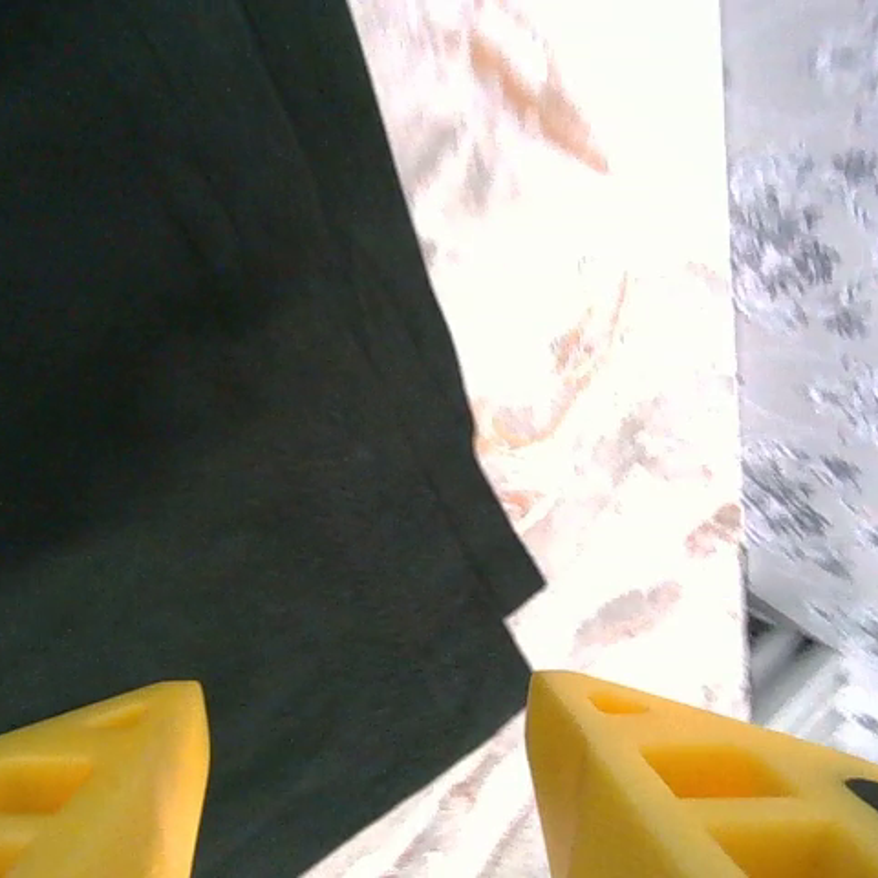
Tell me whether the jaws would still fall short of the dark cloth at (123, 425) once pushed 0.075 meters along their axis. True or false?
false
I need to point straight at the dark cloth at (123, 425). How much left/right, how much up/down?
left: 0.039 meters and up: 0.025 meters
